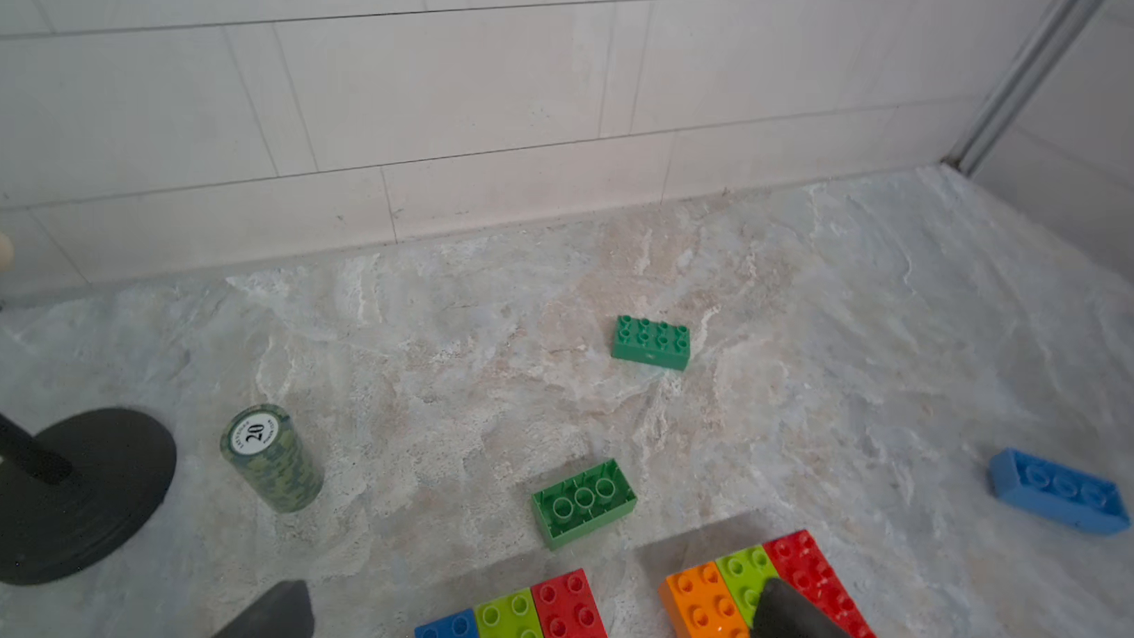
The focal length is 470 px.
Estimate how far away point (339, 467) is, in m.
0.334
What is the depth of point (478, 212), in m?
0.533
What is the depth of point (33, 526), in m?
0.288
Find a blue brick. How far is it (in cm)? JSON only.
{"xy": [1052, 491], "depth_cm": 31.5}
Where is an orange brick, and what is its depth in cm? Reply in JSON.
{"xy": [705, 618], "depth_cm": 24.3}
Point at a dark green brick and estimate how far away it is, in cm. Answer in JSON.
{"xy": [654, 343], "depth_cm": 39.3}
